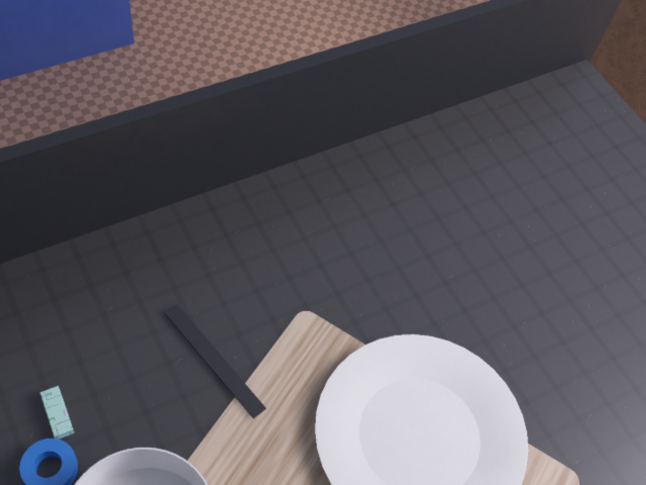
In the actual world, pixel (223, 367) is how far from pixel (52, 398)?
roughly 21.2cm
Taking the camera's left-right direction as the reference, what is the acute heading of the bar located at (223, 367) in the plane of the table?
roughly 49°
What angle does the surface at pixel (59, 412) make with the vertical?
roughly 90°
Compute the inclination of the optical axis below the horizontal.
roughly 56°
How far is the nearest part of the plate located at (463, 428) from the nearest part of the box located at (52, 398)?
roughly 29.3cm
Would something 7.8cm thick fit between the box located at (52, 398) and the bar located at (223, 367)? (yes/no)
yes
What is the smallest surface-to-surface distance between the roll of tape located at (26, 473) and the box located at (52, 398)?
roughly 0.4cm
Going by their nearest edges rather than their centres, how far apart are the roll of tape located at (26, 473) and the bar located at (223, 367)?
roughly 19.4cm
